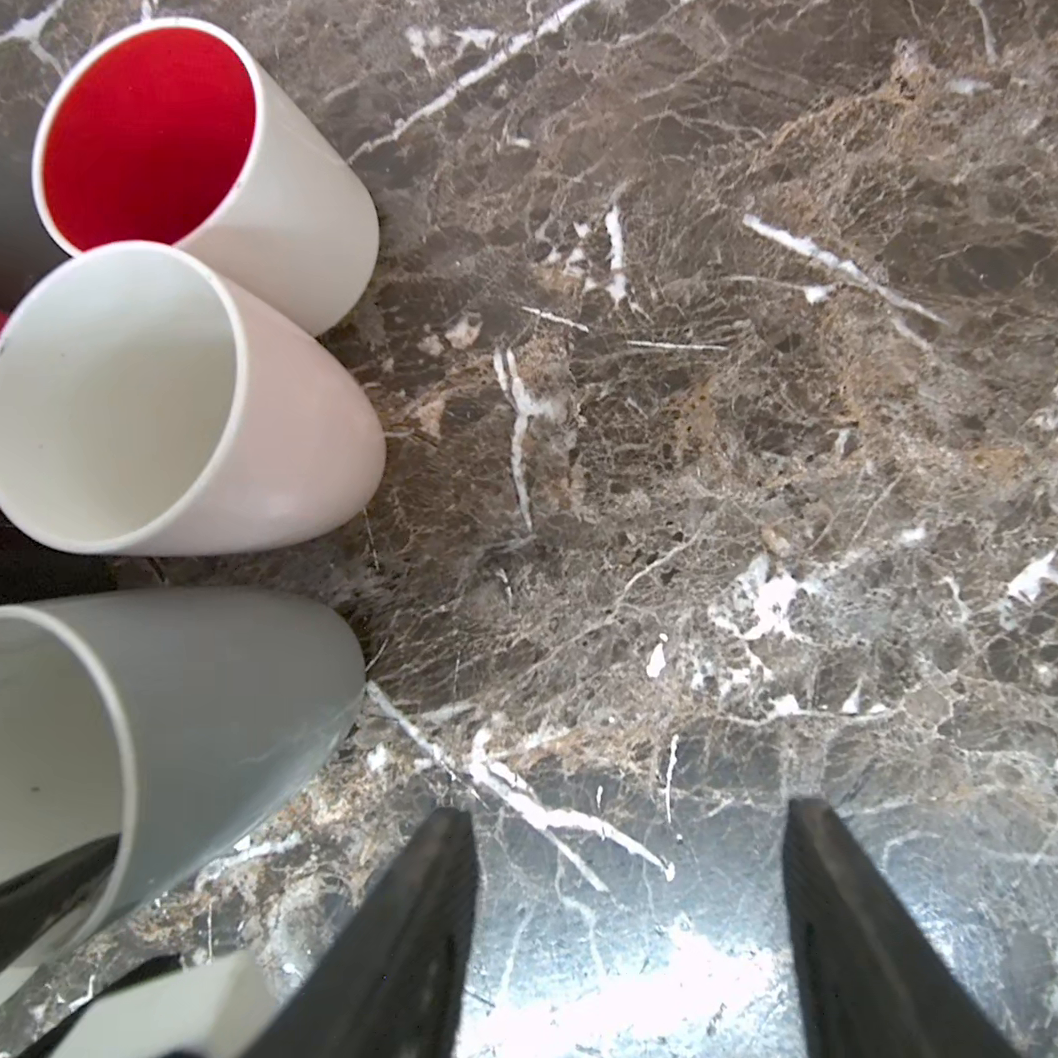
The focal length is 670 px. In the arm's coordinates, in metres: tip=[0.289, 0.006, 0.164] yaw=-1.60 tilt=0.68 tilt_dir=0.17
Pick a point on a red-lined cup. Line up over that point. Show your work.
Red-lined cup: at (181, 155)
Going straight down, the gripper lands at: (690, 691)
Offset right in the image ≈ -0.190 m
Offset up in the image ≈ 0.191 m
Image right, in the arm's axes = (cos(yaw), sin(yaw)) = (cos(-1.60), sin(-1.60)) = (-0.029, -1.000)
Image up, in the arm's axes = (-sin(yaw), cos(yaw)) = (1.000, -0.029)
Move = offset right · image right + offset up · image up = -0.190 · (-0.029, -1.000) + 0.191 · (1.000, -0.029) = (0.197, 0.184) m
Goal = tip + move = (0.289, 0.006) + (0.197, 0.184) = (0.486, 0.190) m
Length of the move = √(0.197² + 0.184²) = 0.270 m
Lined up before the move (within 0.02 m)? 0.270 ≥ 0.02, so no
